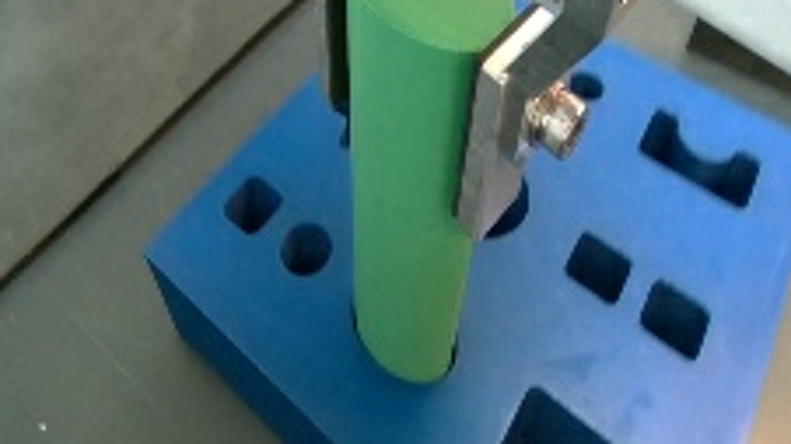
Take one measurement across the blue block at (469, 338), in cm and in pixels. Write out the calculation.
Actual span ~ 24.0 cm
Edge pixels: (147, 253), (749, 413)
Span in pixels = sqrt((749 - 147)**2 + (413 - 253)**2) = 623 px
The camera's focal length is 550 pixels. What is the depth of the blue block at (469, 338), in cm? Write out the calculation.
Distance from the camera = focal length * actual span / span in pixels = 550 * 24.0 / 623 = 21.2 cm
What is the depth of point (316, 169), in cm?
25.9
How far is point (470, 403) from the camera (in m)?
0.199
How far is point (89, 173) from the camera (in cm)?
31.7
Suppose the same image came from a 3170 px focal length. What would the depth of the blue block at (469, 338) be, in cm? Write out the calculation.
Distance from the camera = focal length * actual span / span in pixels = 3170 * 24.0 / 623 = 122.1 cm
